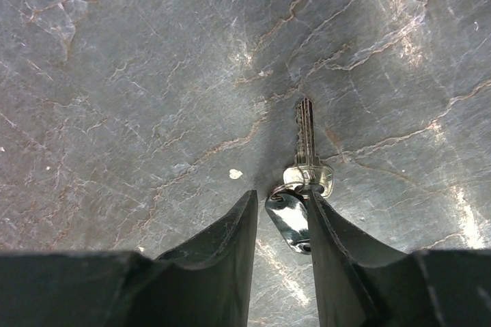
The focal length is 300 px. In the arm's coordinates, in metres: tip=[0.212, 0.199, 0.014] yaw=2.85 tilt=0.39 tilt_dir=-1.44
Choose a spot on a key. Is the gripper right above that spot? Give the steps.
Key: pixel (310, 173)
Going straight down, the gripper lands at: (282, 196)
Gap right in the image ≈ 0.014 m
Gap up in the image ≈ 0.014 m
Image right, in the arm's axes = (cos(yaw), sin(yaw)) = (cos(2.85), sin(2.85)) = (-0.958, 0.287)
Image up, in the arm's axes = (-sin(yaw), cos(yaw)) = (-0.287, -0.958)
Move = gap right × image right + gap up × image up = 0.014 × (-0.958, 0.287) + 0.014 × (-0.287, -0.958) = (-0.017, -0.009) m
Target = tip + move = (0.212, 0.199) + (-0.017, -0.009) = (0.195, 0.190) m
Length of the move = √((-0.017)² + (-0.009)²) = 0.019 m
Lined up (within 0.02 m)? 0.019 < 0.02, so yes
